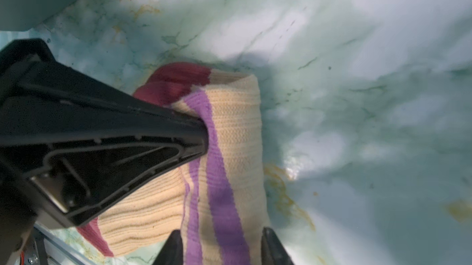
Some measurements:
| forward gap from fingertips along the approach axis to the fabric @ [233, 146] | 1.9 cm. |
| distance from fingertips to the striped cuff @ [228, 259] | 1.0 cm. |
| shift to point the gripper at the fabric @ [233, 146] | Right 0.7 cm, up 3.2 cm. |
